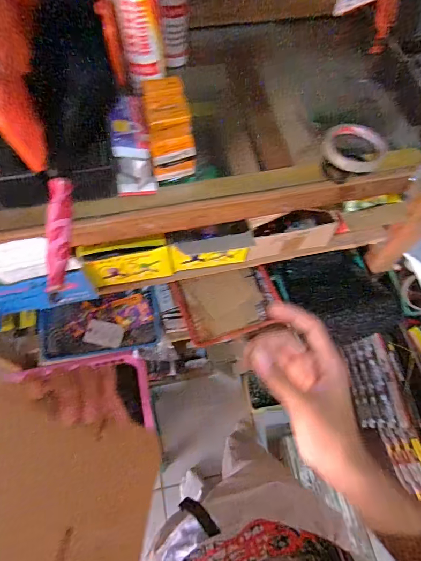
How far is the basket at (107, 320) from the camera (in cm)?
90.2
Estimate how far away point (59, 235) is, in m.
0.362
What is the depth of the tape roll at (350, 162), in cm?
50.9
